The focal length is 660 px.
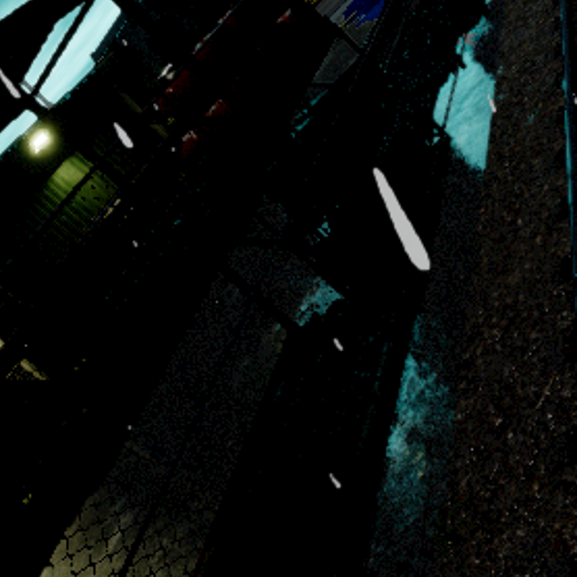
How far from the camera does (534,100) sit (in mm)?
7501

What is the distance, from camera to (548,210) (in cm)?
581

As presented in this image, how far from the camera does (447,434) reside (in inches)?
202

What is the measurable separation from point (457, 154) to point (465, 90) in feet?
5.99

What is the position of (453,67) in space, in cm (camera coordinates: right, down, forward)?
(235, -333, 1029)

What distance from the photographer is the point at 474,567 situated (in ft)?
13.4

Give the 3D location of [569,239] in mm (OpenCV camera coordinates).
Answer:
(2006, -383, 5324)

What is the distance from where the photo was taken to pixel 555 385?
4.44 meters

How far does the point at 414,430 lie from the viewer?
5450 mm

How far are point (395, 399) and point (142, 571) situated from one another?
3554 millimetres

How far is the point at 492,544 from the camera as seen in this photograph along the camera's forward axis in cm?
406

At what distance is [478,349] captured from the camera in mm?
5434

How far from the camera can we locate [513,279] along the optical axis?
221 inches

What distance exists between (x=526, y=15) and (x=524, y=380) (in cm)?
678

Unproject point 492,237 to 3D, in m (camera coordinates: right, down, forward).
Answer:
(1.77, -0.48, 6.38)
